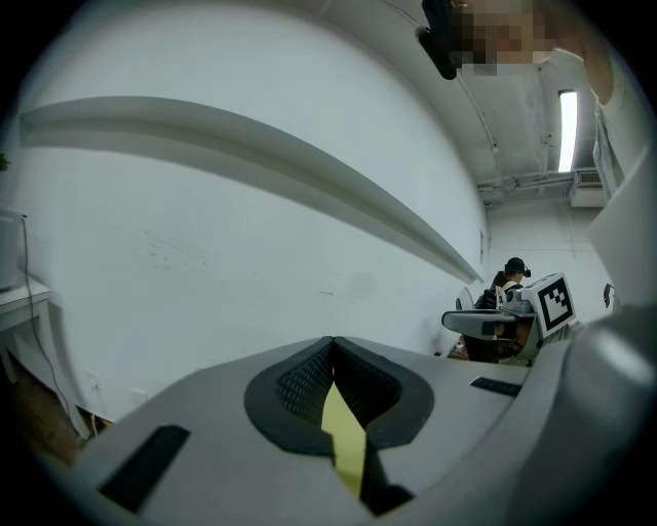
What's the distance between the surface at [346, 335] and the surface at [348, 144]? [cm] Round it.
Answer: 86 centimetres
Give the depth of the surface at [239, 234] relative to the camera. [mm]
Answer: 491 millimetres
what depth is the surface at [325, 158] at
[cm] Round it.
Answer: 50 centimetres
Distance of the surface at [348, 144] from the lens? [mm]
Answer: 516 millimetres
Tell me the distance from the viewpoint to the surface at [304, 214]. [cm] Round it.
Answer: 61 centimetres
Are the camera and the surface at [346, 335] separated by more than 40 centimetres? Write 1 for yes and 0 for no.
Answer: 1
